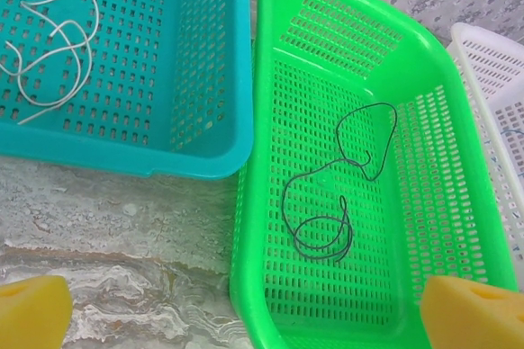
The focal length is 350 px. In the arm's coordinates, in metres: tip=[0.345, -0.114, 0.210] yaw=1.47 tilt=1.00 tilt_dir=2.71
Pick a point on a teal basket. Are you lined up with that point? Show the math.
Teal basket: pixel (128, 156)
Spot straight below the gripper: (124, 325)
Error right in the image ≈ -0.026 m
Error up in the image ≈ 0.077 m
Image right, in the arm's axes = (cos(yaw), sin(yaw)) = (cos(1.47), sin(1.47)) = (0.101, 0.995)
Image up, in the arm's axes = (-sin(yaw), cos(yaw)) = (-0.995, 0.101)
Move = error right × image right + error up × image up = -0.026 × (0.101, 0.995) + 0.077 × (-0.995, 0.101) = (-0.079, -0.018) m
Goal = tip + move = (0.345, -0.114) + (-0.079, -0.018) = (0.266, -0.132) m
Distance to move = √((-0.079)² + (-0.018)²) = 0.081 m
Lined up (within 0.02 m)? 0.081 ≥ 0.02, so no
